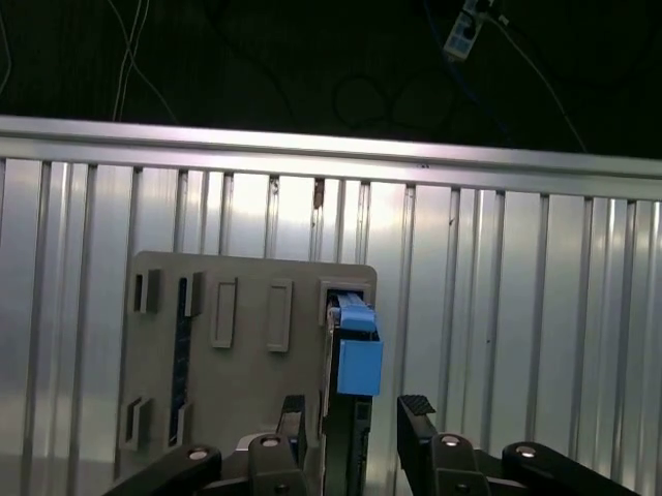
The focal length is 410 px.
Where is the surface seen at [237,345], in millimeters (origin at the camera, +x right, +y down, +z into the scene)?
(-77, 79, 347)

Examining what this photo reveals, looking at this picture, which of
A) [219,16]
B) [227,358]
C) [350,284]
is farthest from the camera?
[219,16]

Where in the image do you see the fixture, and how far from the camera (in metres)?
(239, 342), 0.347 metres

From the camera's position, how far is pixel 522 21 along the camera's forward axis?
1187 millimetres

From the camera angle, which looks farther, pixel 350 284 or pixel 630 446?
pixel 630 446

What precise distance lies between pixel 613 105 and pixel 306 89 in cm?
90.6

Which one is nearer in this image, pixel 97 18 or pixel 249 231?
pixel 249 231

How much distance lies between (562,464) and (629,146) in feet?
4.66

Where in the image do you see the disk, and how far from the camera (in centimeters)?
(351, 357), 19.8 centimeters

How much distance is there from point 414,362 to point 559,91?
1.18 m

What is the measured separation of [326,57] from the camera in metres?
1.18

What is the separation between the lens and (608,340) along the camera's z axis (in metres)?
0.36

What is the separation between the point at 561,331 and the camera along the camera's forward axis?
14.25 inches

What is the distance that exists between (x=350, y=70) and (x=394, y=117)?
18.6cm

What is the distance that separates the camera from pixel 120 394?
35.6 centimetres

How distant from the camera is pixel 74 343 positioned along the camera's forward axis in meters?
0.36

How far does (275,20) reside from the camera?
3.890ft

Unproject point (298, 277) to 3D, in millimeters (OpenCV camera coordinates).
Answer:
(-25, 21, 348)

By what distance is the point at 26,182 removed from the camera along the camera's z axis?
0.36m
